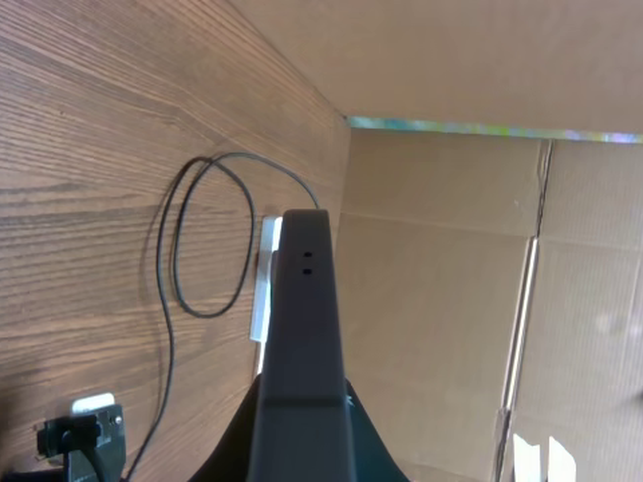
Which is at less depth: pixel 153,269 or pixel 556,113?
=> Pixel 153,269
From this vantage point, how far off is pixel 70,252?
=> About 14.6 in
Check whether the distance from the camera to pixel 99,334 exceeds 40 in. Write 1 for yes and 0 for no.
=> 0
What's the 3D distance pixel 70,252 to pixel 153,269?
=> About 4.4 in
